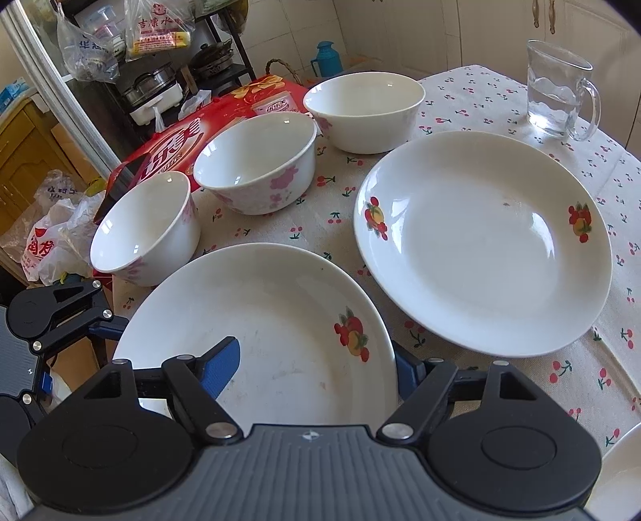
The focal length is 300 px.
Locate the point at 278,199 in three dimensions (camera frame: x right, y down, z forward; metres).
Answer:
(-0.025, -0.058, 0.221)

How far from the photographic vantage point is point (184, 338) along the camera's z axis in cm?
17.3

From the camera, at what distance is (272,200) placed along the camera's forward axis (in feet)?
0.721

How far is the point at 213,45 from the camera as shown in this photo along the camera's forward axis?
3.343ft

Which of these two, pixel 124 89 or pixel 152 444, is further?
pixel 124 89

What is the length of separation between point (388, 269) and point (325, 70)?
1553 millimetres

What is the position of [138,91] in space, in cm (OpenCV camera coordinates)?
(-67.3, -71.6, 85.5)

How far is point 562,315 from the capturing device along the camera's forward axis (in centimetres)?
12.7

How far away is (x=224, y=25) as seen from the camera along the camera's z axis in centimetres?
89.8

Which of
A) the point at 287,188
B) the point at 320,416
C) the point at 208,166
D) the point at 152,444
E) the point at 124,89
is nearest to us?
the point at 152,444

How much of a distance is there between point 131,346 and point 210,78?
1367 millimetres

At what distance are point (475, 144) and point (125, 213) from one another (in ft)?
1.043

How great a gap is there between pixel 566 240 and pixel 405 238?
12.5 centimetres

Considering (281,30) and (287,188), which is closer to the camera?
(287,188)

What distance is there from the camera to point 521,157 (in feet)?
0.586

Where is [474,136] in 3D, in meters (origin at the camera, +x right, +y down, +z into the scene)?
(0.131, -0.111, 0.194)

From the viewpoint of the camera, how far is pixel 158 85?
0.875m

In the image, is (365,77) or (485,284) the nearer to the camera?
(485,284)

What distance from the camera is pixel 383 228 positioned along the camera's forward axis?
19.1 cm

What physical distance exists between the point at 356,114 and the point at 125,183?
1.292 feet

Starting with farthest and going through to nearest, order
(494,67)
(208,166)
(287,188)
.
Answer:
(494,67)
(208,166)
(287,188)

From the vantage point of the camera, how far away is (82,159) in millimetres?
906

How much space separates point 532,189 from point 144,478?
26.7 centimetres
